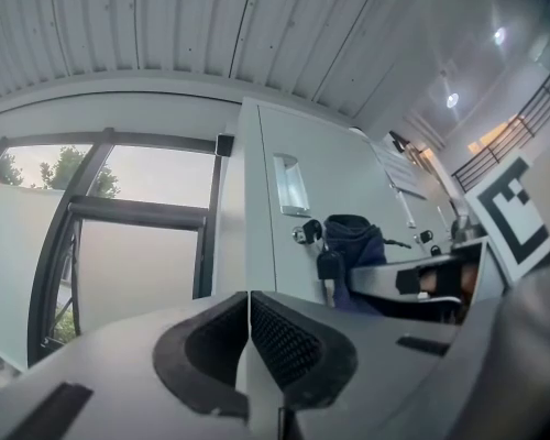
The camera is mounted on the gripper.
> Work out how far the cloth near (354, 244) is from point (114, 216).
approximately 1085 mm
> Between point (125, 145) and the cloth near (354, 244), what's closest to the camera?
the cloth near (354, 244)
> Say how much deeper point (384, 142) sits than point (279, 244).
approximately 1686 mm
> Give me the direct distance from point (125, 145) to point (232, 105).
approximately 915 mm
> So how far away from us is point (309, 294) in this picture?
approximately 169 mm
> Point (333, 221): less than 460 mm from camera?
yes
